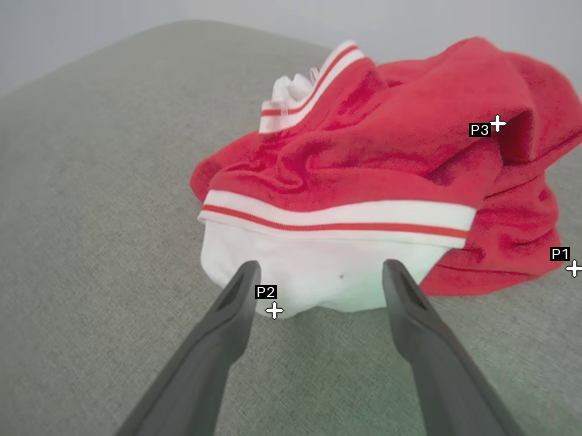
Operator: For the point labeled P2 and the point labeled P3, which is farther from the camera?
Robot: point labeled P2
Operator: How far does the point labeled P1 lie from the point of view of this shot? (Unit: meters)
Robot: 0.158
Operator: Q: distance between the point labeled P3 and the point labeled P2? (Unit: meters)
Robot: 0.127
